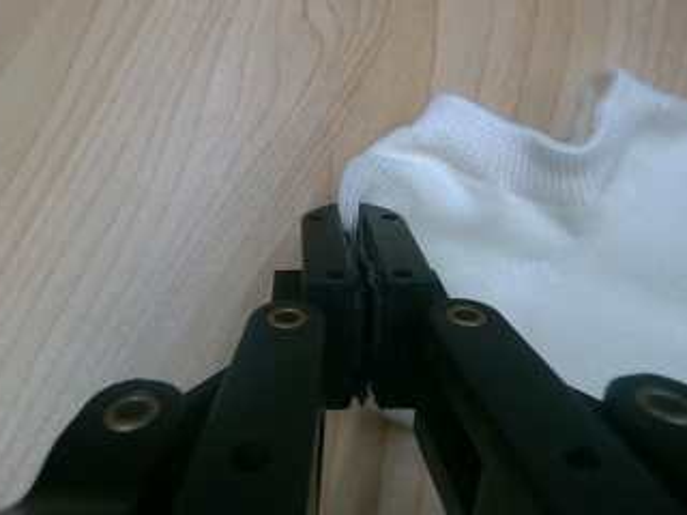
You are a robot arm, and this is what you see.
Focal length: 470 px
[request] So how far away from us is the point at (31, 198) in this picture? Tell me briefly.
[reply] The depth at the point at (31, 198) is 119 millimeters.
[request] How far back from the lens is the point at (675, 301)? Tell me briefly.
[reply] The point at (675, 301) sits 103 millimeters from the camera.
[request] Which one is closer to the lens, the point at (473, 213) or the point at (237, 125), in this image? Answer in a sentence.
[reply] Comparing how far the point at (473, 213) and the point at (237, 125) are from the camera, the nearer is the point at (473, 213).
[request] How far back from the lens is the point at (447, 138)? Answer in a sentence.
[reply] The z-distance from the camera to the point at (447, 138) is 107 millimeters.
[request] Which is further into the scene, the point at (267, 331) or the point at (200, 318)? Answer in a sentence.
[reply] Comparing how far the point at (267, 331) and the point at (200, 318) are from the camera, the farther is the point at (200, 318).
[request] Find the distance between the point at (473, 213) and the point at (237, 125). Answer in a sentence.
[reply] The distance of the point at (473, 213) from the point at (237, 125) is about 68 millimeters.
[request] Calculate the distance from the point at (267, 331) to the point at (675, 301). Answer in a sentence.
[reply] distance from the point at (267, 331) to the point at (675, 301) is roughly 88 millimeters
